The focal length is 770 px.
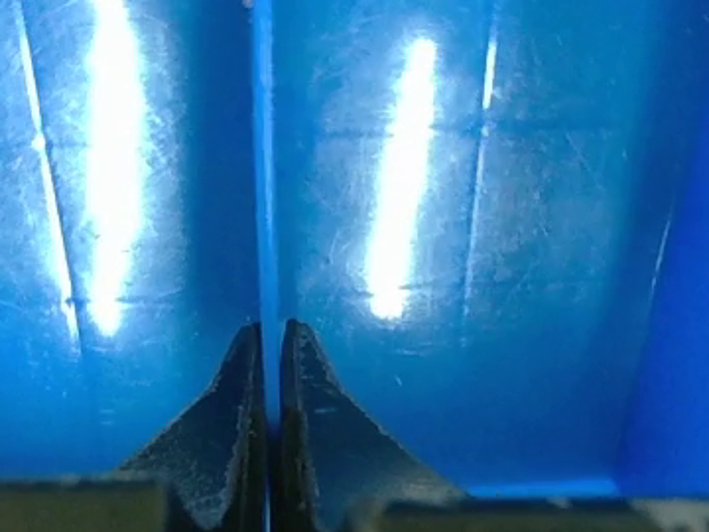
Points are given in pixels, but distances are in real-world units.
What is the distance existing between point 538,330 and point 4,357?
0.118 m

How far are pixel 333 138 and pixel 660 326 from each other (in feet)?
0.287

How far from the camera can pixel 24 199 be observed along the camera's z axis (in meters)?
0.146

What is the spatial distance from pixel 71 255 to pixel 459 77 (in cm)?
8.4

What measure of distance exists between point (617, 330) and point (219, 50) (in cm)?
10.9

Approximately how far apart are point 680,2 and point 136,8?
0.326ft

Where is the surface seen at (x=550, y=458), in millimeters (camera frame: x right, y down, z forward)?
(48, 47, 197)

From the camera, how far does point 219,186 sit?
15.0cm

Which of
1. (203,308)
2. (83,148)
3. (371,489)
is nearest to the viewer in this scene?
(371,489)

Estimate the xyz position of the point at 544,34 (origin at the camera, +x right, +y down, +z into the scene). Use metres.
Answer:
(0.035, -0.043, 0.145)

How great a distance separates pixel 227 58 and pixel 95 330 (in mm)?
65

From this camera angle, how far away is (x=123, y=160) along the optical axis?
0.475 ft

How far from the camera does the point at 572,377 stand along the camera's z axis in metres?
0.186

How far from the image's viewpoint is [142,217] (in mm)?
151

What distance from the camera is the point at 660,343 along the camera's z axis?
180mm

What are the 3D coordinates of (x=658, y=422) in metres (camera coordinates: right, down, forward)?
(0.069, 0.036, 0.184)

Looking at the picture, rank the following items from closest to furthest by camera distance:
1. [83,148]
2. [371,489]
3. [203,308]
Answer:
[371,489]
[83,148]
[203,308]

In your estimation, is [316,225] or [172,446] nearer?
[172,446]

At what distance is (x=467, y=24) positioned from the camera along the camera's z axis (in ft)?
0.465

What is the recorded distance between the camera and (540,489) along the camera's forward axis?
200 millimetres

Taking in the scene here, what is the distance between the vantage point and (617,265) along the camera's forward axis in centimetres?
17.3

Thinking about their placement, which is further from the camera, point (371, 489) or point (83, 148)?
point (83, 148)
